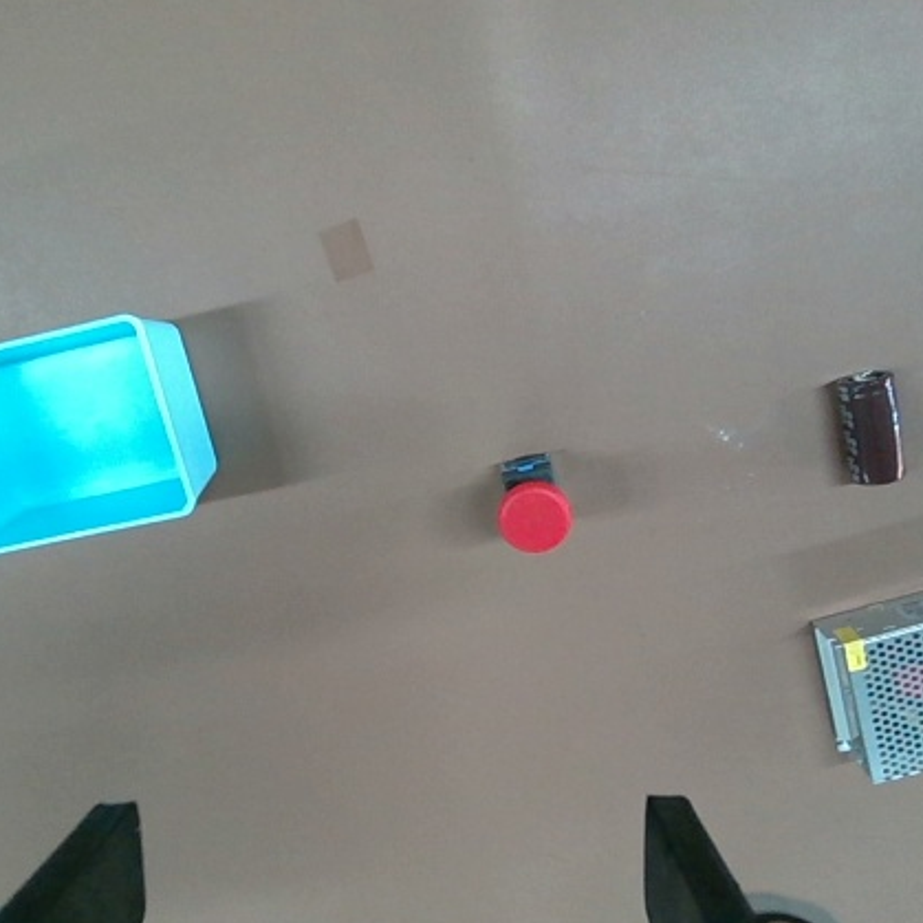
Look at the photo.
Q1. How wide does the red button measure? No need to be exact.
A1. Something like 4 cm.

